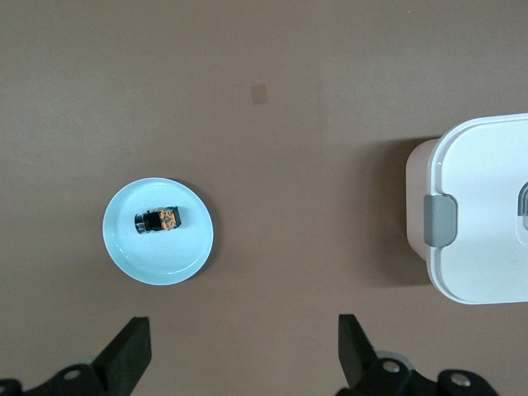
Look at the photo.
> The pale blue plate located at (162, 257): left or right of the hand? Format: JSON
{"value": "left"}
> Tell me the along-axis distance from the gripper's tips to the pale blue plate. Answer in cm. Format: JSON
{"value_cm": 38.6}
